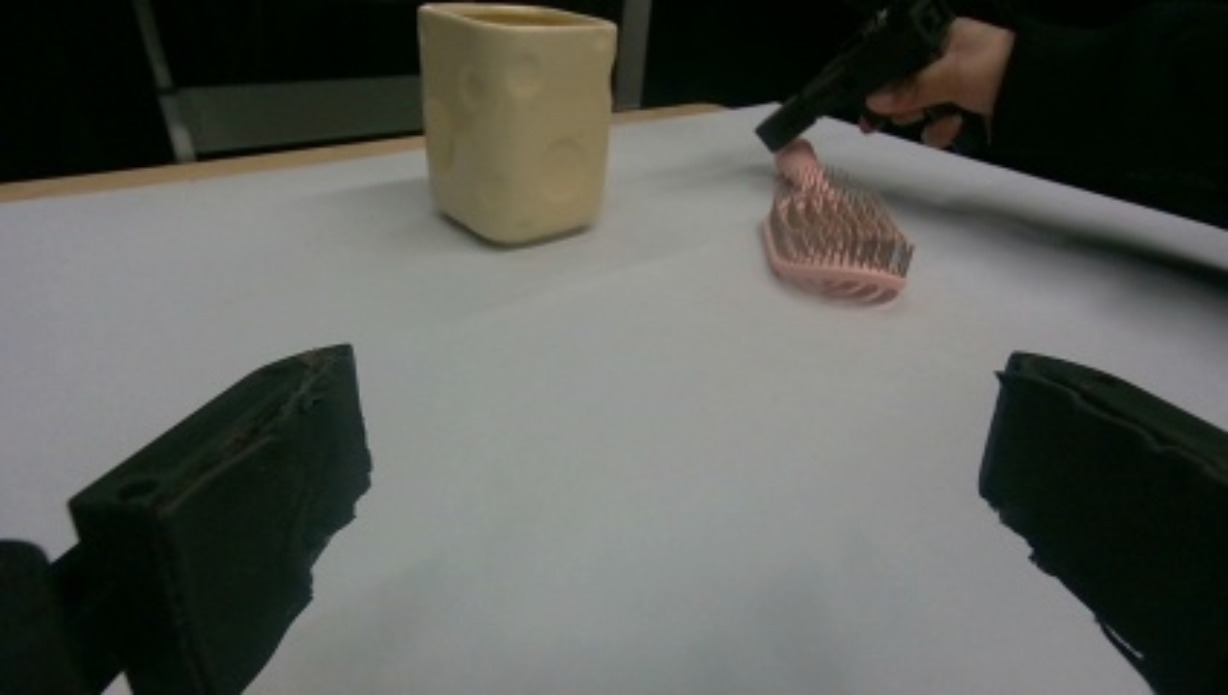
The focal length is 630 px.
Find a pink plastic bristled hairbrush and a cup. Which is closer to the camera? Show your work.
Pink plastic bristled hairbrush: pixel (838, 247), depth ≈ 33.4 cm
Cup: pixel (516, 59), depth ≈ 28.6 cm
Compare the depths: 28.6 < 33.4
Closer to the camera: cup
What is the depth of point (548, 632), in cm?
15.8
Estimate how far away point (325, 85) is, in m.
1.626
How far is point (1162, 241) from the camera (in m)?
0.452
